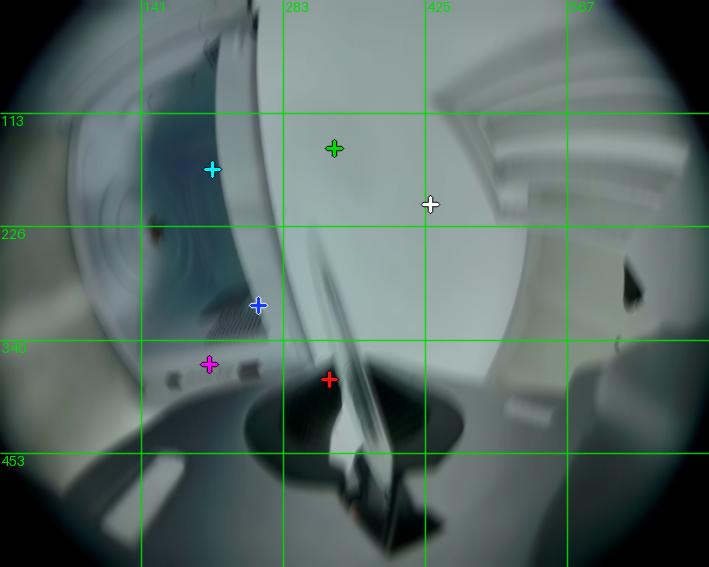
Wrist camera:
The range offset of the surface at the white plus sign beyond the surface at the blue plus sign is 41.3cm.
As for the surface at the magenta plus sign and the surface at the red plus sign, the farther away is the surface at the magenta plus sign.
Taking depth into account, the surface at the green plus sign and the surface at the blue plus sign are 46.4cm apart.
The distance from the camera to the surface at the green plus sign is 38.5cm.
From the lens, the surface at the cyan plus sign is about 24.2cm away.
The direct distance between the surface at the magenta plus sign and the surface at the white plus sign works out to 68.2cm.
